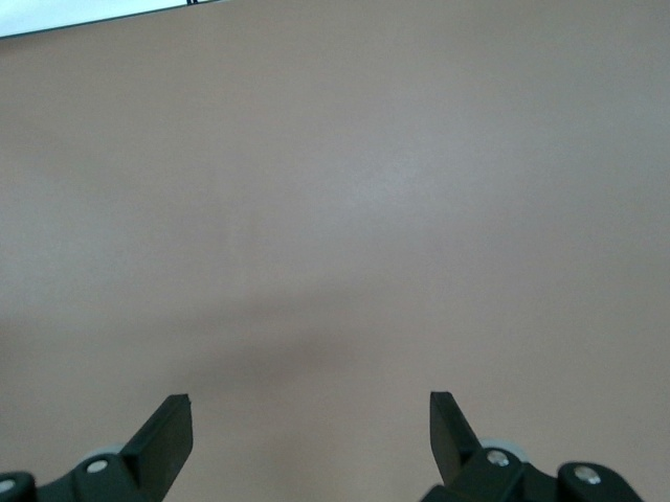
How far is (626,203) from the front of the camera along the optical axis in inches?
24.22

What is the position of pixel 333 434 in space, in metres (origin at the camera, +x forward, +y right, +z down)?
(0.653, -0.007, 0.295)

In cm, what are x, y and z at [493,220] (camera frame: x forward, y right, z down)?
(62.2, 24.0, -5.0)

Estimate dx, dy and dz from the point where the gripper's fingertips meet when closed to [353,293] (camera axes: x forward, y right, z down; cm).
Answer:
(47.3, 3.5, 0.4)

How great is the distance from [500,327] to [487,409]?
0.439ft

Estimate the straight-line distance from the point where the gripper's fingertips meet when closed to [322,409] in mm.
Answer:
524

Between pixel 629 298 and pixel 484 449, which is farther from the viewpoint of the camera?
pixel 629 298

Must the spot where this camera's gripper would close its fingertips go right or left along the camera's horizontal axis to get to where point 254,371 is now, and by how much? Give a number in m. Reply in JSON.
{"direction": "left", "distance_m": 0.122}

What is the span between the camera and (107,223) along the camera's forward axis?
635mm

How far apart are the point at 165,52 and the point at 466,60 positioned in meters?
0.456

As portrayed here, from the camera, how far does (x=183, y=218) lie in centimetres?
63.1

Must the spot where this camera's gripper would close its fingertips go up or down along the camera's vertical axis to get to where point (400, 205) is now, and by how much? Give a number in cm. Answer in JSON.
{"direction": "up", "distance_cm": 13.3}

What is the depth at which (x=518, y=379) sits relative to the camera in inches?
25.16

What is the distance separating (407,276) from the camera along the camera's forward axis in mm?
634

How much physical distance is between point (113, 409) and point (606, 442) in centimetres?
79.9

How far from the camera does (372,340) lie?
0.641m

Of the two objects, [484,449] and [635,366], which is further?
[635,366]

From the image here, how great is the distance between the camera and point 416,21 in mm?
602

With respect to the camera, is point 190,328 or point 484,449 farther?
point 190,328

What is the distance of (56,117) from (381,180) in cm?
51.6

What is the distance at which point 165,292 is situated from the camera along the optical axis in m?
0.641

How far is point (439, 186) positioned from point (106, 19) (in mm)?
570

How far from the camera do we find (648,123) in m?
0.606

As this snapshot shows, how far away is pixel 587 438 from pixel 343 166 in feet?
1.911

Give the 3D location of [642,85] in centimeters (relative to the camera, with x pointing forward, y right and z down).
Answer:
(60.2, 45.7, -25.2)
